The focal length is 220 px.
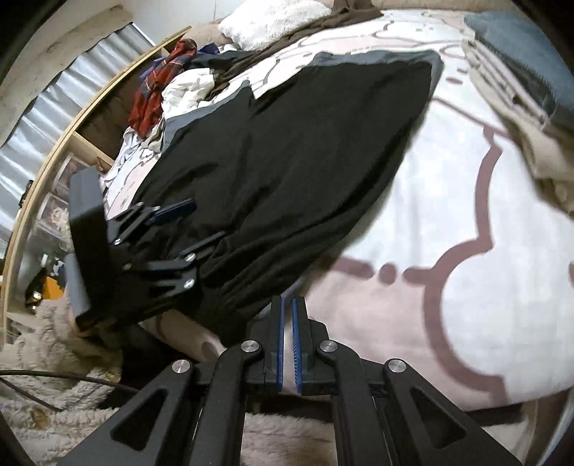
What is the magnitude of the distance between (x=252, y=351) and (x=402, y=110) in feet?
0.797

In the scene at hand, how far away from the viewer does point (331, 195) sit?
0.167 m

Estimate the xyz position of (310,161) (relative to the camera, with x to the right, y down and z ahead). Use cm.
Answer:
(2.0, -7.7, 19.4)

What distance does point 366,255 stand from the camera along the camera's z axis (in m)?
0.139

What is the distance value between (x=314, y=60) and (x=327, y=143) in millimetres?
313

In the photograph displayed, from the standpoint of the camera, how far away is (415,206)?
136 mm

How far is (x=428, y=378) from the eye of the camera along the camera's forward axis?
0.086 meters

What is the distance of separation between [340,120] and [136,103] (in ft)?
2.331

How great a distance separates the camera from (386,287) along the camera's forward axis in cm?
12.3

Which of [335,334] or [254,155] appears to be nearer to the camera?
[335,334]

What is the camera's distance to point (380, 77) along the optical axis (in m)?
0.207

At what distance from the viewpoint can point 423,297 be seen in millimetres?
108

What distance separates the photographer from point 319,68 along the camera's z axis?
0.290 meters

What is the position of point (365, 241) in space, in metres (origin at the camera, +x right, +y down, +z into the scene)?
(0.052, -0.002, 0.144)

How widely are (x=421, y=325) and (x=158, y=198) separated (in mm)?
356

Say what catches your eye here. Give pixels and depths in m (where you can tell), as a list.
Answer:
- white furry pillow (272, 21)
- shorts (287, 151): 0.218 m
- bed (484, 286)

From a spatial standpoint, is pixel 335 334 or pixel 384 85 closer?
pixel 335 334

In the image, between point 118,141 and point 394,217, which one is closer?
point 394,217
